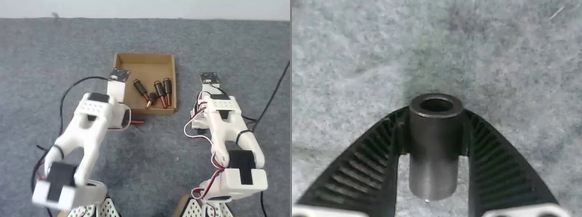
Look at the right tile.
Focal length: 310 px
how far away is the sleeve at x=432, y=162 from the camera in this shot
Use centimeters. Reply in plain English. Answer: Seen from the camera, the sleeve at x=432, y=162 lies at a depth of 10.7 cm.
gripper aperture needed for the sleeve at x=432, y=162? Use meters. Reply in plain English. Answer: Side to side, the width of the sleeve at x=432, y=162 is about 0.019 m.
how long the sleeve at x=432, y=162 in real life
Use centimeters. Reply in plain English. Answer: The length of the sleeve at x=432, y=162 is about 3.9 cm.
